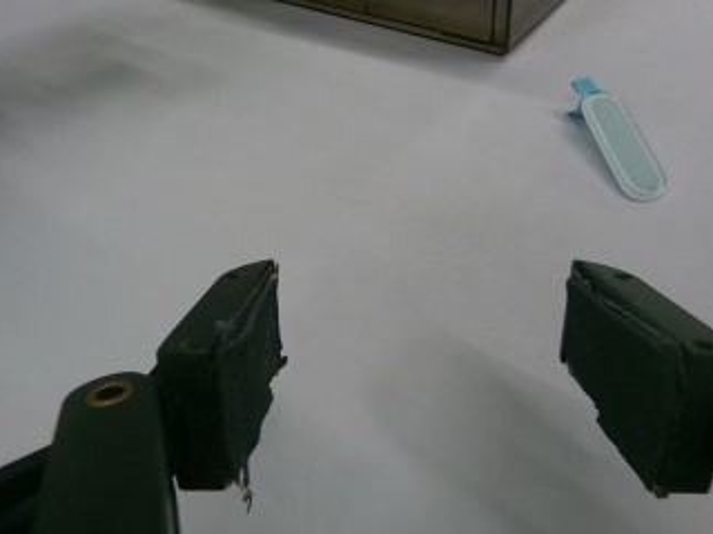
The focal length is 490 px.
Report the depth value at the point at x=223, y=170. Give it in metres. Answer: 0.195 m
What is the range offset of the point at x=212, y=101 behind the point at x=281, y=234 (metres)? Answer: 0.060 m
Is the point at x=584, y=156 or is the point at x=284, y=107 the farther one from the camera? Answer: the point at x=284, y=107
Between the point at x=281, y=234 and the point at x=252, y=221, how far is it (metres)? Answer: 0.014 m
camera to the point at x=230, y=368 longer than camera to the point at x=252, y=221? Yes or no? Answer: no
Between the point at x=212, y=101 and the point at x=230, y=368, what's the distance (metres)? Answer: 0.189 m
